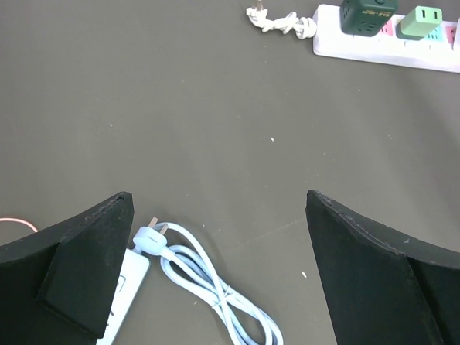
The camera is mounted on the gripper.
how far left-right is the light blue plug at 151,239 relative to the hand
7.4 cm to the left
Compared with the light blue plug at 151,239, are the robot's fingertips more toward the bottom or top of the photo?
top
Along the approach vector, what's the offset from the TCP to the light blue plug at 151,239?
6.8 cm
